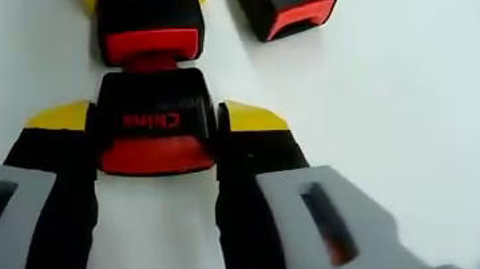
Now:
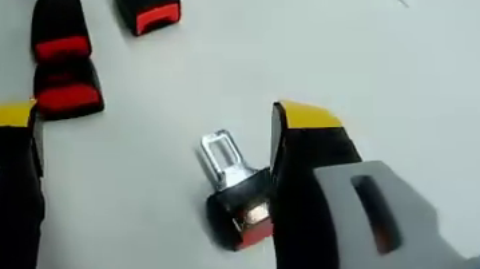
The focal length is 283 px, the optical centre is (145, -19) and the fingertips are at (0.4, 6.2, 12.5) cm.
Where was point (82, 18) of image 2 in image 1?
out of view
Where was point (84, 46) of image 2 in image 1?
[193, 45]
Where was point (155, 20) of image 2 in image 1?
[298, 21]
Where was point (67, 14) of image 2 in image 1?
out of view
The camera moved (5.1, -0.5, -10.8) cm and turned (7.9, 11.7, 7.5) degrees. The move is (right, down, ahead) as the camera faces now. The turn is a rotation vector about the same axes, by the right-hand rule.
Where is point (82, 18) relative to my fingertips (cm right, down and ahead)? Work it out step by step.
Match in image 1: out of view, so can't triangulate
Depth ≈ 24.6 cm
Right of the camera = (x - centre x) · depth / focal length = (82 - 145) · 24.6 / 283 = -5.5 cm
Down from the camera = (y - centre y) · depth / focal length = (18 - (-19)) · 24.6 / 283 = 3.2 cm
Offset = (right, down, depth) - fingertips = (-5.5, 3.2, 24.6) - (0.4, 6.2, 12.5) = (-5.9, -3.0, 12.1) cm
Between the fingers? no
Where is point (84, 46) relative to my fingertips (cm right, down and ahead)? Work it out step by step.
Match in image 1: (193, 45)
Lens distortion: small
With the camera's turn undone = (193, 45) rotated by (-7.9, -11.7, -7.5) degrees = (146, 83)
Disparity in x = 146 - 84 = 62 px
Pixels from centre = 146 - 145 = 1 px
Depth = (focal length · move right - pixels from centre · move ahead) / disparity = (283 · 5.1 - 1 · (-10.8)) / 62 = (1443.3 - (-10.8)) / 62 = 1454.1 / 62 = 23.5 cm
Right of the camera ≈ -5.2 cm
Down from the camera ≈ 5.5 cm
Offset = (right, down, depth) - fingertips = (-5.2, 5.5, 23.5) - (0.4, 6.2, 12.5) = (-5.6, -0.7, 11.0) cm
Between the fingers? no
